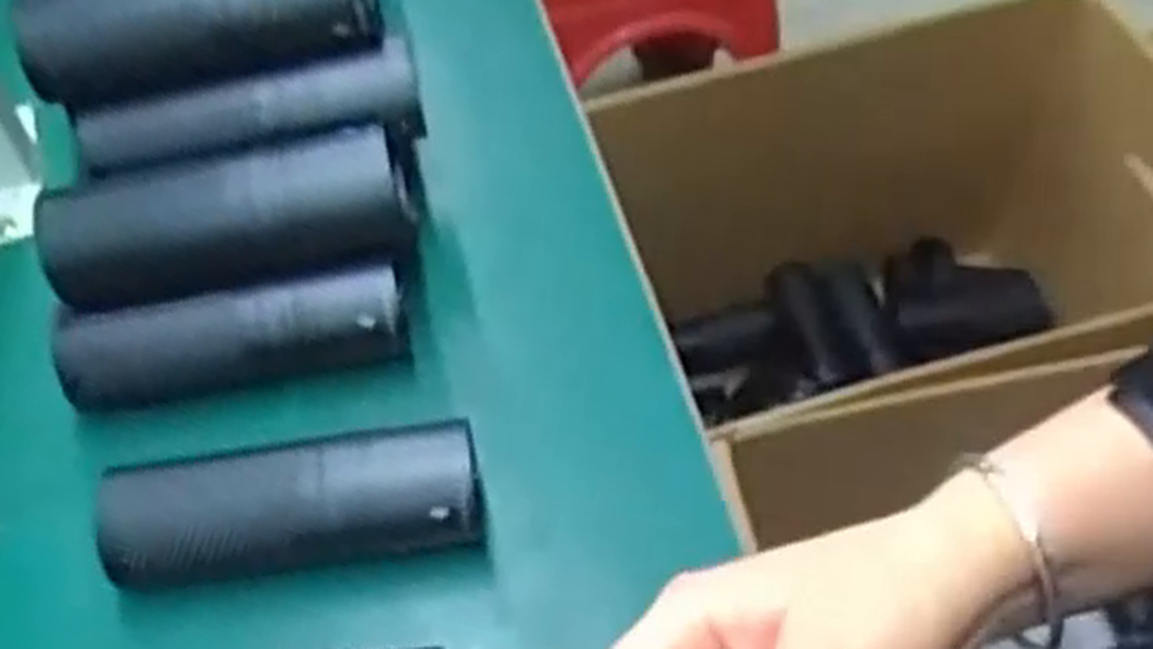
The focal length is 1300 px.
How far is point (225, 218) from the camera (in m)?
0.581
